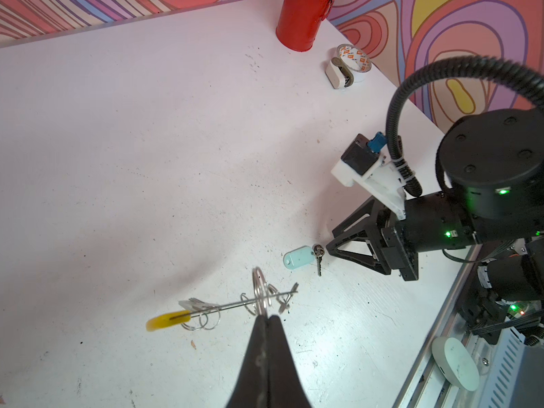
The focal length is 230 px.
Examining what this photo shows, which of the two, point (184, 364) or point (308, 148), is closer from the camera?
point (184, 364)

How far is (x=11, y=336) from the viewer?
21.8cm

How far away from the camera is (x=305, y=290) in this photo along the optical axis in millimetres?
316

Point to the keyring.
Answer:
(258, 286)

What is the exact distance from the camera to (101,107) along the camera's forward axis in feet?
1.103

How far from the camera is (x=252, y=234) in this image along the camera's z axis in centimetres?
32.5

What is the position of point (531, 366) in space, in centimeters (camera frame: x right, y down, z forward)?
(40.3, 23.6, 36.9)

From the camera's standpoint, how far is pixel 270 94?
0.445 metres

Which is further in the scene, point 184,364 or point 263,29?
point 263,29

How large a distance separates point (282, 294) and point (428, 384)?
229 millimetres

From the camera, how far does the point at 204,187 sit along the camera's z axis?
33.2 centimetres

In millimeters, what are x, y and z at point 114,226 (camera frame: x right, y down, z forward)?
(-196, 26, 280)

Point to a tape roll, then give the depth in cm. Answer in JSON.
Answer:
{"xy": [362, 66], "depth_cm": 55.1}

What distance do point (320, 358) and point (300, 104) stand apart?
402mm

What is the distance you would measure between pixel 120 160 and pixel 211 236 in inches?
6.41

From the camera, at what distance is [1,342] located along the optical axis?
21.5cm

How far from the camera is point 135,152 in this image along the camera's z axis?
0.323 meters

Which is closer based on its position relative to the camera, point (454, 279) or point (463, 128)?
point (463, 128)

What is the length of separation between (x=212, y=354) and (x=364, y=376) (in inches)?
7.61
